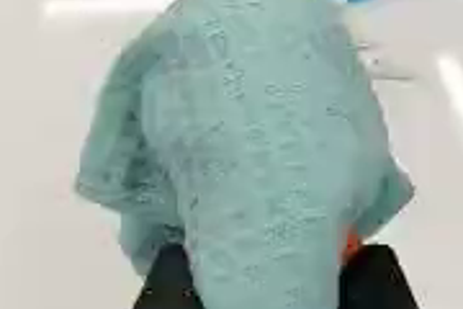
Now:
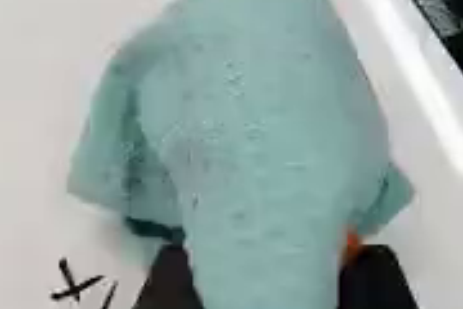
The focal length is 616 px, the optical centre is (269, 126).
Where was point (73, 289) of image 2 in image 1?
out of view
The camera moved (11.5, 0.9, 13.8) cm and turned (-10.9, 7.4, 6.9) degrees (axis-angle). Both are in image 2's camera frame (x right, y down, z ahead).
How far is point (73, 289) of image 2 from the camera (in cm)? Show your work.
Same point in image 1: out of view, so can't triangulate
Estimated depth ≈ 22.2 cm
